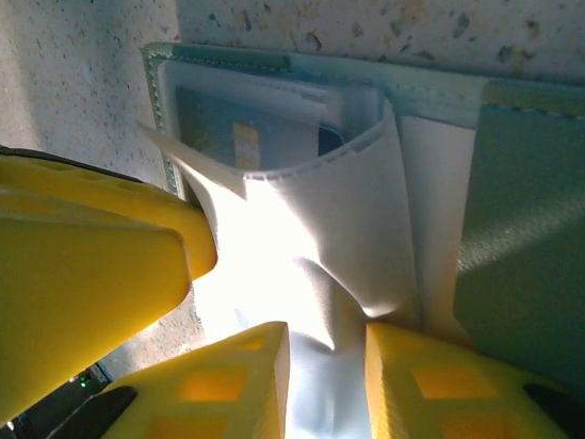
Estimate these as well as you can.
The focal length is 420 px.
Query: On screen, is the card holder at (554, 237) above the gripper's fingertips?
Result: Yes.
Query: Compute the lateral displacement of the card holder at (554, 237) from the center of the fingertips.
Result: The TCP must translate sideways to align with the card holder at (554, 237), by 33 millimetres to the right.
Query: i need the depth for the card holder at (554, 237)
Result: The card holder at (554, 237) appears at a camera distance of 61 millimetres.
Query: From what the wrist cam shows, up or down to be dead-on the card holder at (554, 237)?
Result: Judging by the wrist camera, the tool tip reaches alignment with the card holder at (554, 237) by moving up.
